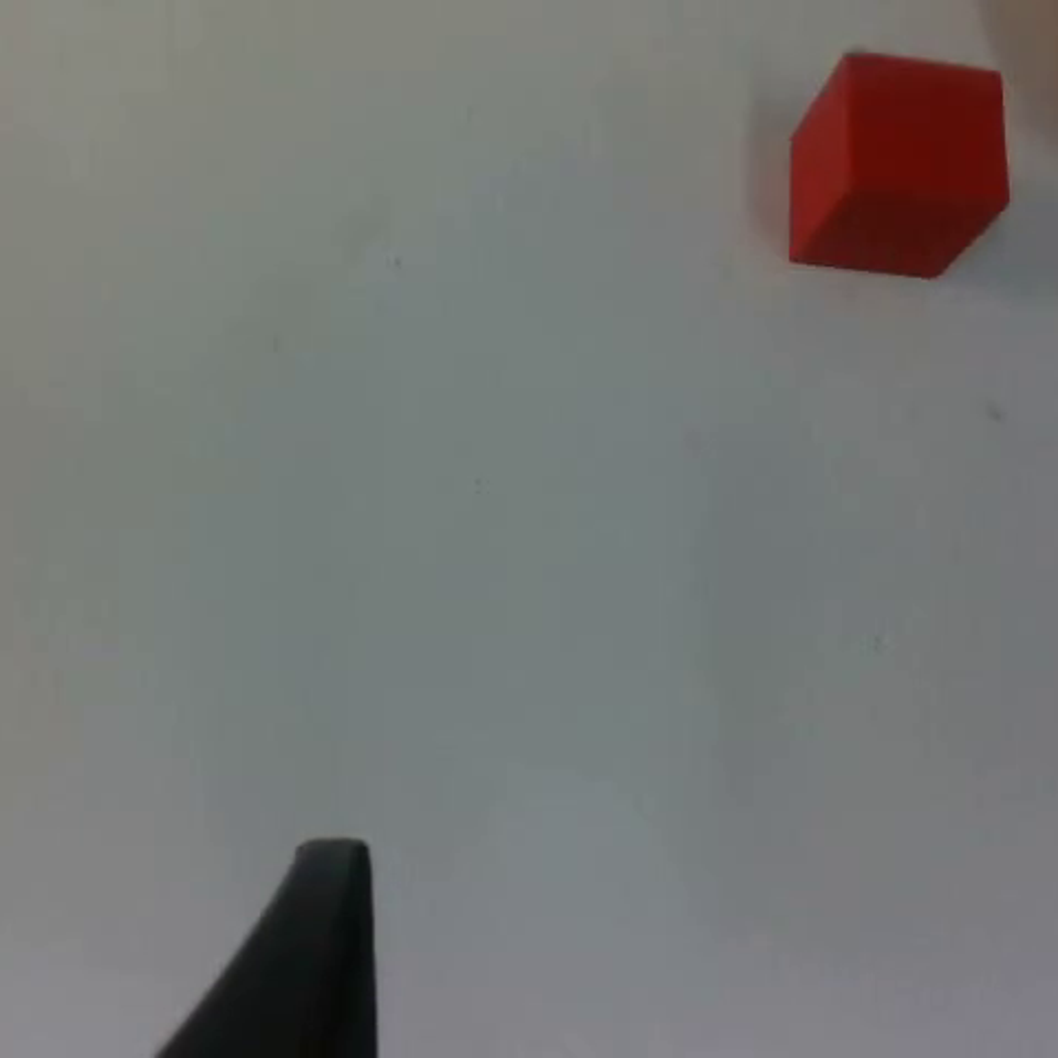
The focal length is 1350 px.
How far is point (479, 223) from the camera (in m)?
0.45
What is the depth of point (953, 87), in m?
0.42
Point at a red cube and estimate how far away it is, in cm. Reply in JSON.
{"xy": [898, 166], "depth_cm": 40.8}
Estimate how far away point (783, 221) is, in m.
0.46
